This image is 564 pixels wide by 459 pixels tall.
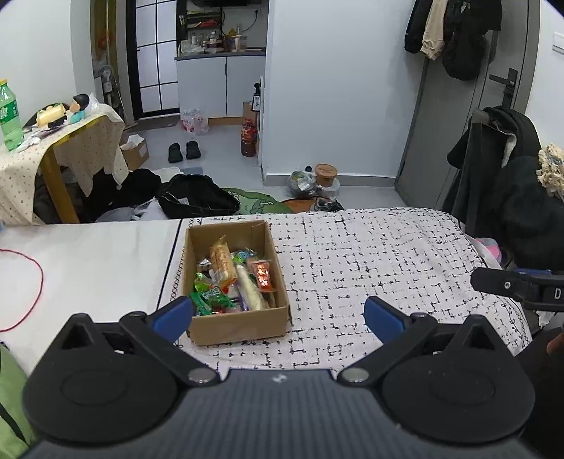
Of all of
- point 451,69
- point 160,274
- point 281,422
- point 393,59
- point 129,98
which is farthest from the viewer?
point 129,98

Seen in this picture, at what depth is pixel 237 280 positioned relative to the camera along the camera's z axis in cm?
44.7

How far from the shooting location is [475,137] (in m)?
0.513

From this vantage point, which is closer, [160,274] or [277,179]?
[160,274]

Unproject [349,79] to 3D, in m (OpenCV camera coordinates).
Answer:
(0.394, -0.861, 1.232)

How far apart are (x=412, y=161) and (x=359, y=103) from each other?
50.5 centimetres

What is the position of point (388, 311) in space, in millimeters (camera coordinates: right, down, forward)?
(48, 33, 104)

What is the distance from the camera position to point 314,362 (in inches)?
14.85

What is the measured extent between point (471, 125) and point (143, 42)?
3172mm

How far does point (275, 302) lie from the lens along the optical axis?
17.74 inches

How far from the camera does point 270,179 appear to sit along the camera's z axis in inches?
63.22

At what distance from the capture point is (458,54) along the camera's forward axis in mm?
752

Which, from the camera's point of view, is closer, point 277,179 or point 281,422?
point 281,422

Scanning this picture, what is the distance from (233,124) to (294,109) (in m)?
1.253

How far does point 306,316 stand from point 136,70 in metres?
3.224

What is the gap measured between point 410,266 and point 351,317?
20.2cm

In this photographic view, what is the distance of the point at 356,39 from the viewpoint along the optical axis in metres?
1.059

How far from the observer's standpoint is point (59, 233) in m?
0.555

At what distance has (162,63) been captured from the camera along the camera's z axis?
2285mm

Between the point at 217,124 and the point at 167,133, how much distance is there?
0.508m

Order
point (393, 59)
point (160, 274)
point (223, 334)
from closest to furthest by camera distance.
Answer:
1. point (223, 334)
2. point (160, 274)
3. point (393, 59)

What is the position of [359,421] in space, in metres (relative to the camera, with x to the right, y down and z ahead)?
(0.017, 0.039, 0.043)

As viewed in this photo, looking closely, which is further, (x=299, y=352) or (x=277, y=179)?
(x=277, y=179)
